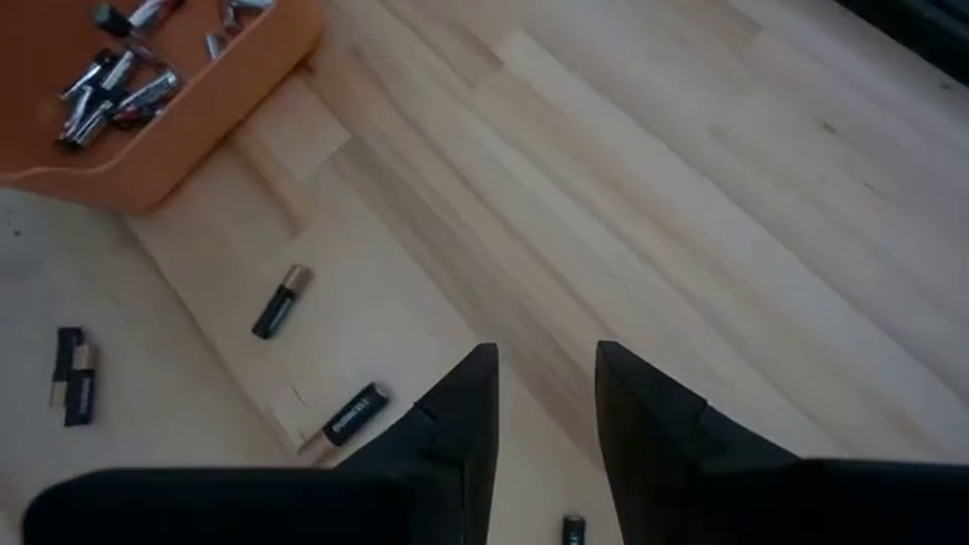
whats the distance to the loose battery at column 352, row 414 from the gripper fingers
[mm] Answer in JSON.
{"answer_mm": 158}
